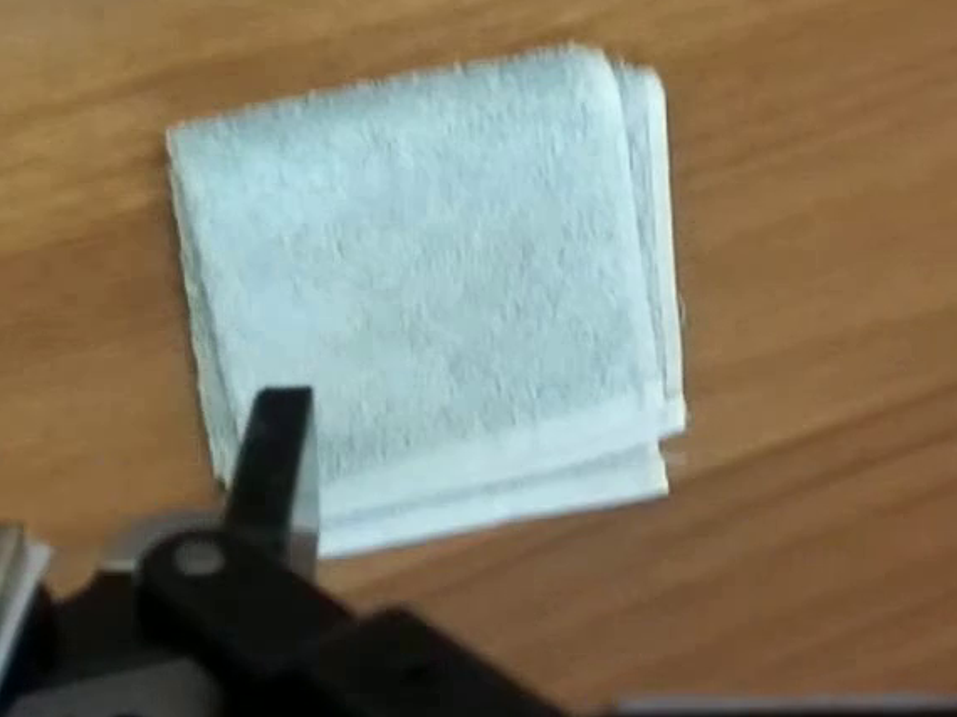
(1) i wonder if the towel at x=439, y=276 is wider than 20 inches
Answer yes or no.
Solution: No.
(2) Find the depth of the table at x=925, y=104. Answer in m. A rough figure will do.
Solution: About 0.49 meters.
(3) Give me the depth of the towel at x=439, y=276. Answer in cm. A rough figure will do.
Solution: About 46 centimeters.
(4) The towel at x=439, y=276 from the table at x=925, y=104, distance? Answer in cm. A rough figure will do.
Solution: About 21 centimeters.
